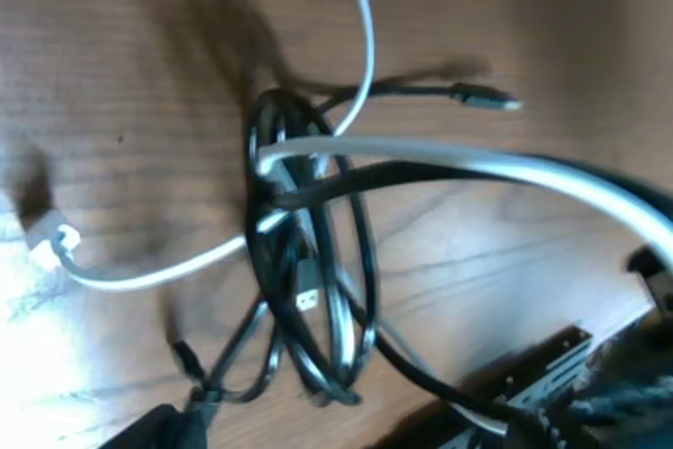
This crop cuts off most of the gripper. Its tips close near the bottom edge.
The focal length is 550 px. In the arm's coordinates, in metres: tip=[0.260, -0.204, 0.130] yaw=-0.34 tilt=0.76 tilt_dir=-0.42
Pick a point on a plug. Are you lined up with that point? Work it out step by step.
Plug: at (50, 227)
Spot straight below the gripper: (63, 189)
Gap right in the picture ≈ -0.006 m
Gap up in the picture ≈ -0.012 m
Picture right, in the arm's axes = (cos(yaw), sin(yaw)) = (cos(-0.34), sin(-0.34)) = (0.943, -0.333)
Picture up, in the arm's axes = (-sin(yaw), cos(yaw)) = (0.333, 0.943)
Move = gap right * picture right + gap up * picture up = -0.006 * (0.943, -0.333) + (-0.012) * (0.333, 0.943) = (-0.010, -0.009) m
Target = tip + move = (0.260, -0.204) + (-0.010, -0.009) = (0.250, -0.213) m
Distance to move = sqrt((-0.010)^2 + (-0.009)^2) = 0.013 m
Lined up (within 0.02 m)? 0.013 < 0.02, so yes
